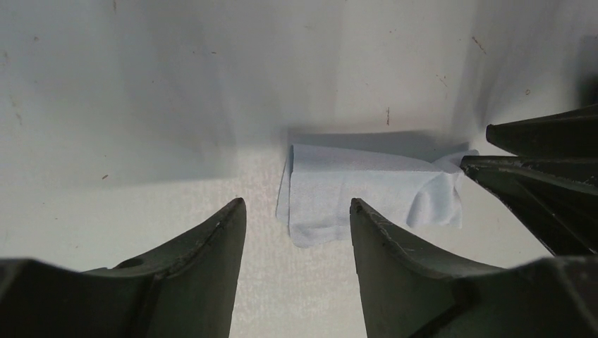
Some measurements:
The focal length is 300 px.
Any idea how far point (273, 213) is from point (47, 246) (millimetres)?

116 millimetres.

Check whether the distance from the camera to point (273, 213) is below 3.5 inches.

No.

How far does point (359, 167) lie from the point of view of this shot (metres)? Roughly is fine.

0.19 metres.

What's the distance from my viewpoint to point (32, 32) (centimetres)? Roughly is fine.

12 centimetres.

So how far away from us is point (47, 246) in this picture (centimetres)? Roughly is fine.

15 centimetres.

